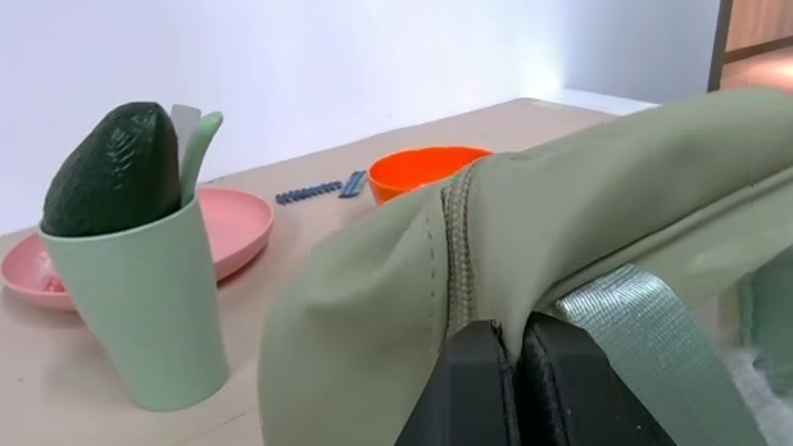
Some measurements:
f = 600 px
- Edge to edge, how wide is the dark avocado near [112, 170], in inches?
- Looks like 2.2 inches.
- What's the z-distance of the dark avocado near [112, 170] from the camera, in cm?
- I'd estimate 26.4 centimetres.
